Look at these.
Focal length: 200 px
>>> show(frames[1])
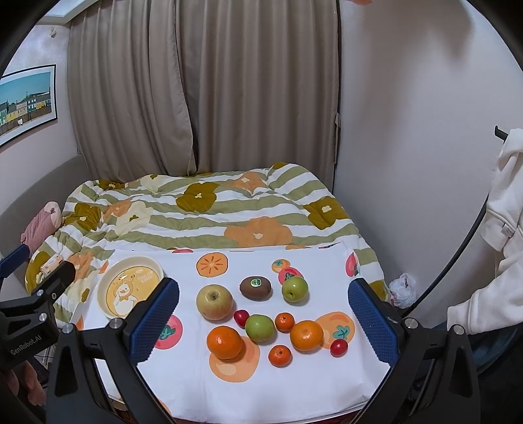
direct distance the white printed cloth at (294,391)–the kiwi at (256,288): 22 centimetres.
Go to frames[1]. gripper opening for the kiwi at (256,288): 7 centimetres.
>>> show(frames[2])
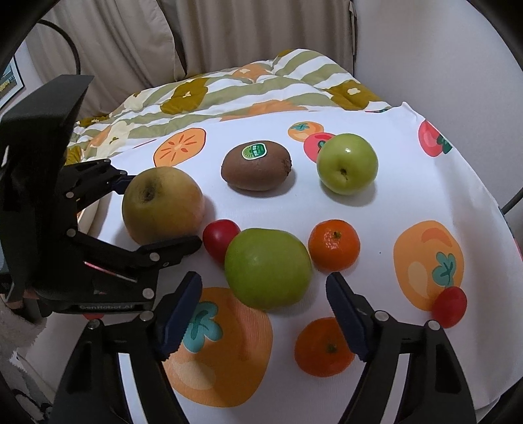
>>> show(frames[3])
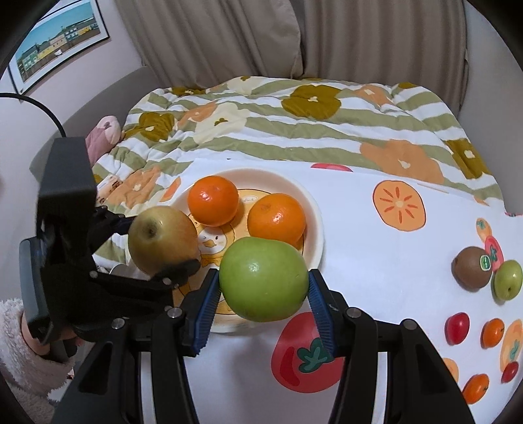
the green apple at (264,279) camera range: 10 centimetres.
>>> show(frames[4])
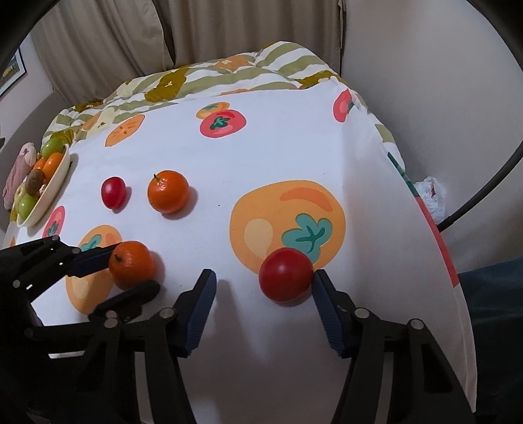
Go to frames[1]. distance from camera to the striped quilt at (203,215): 98 centimetres.
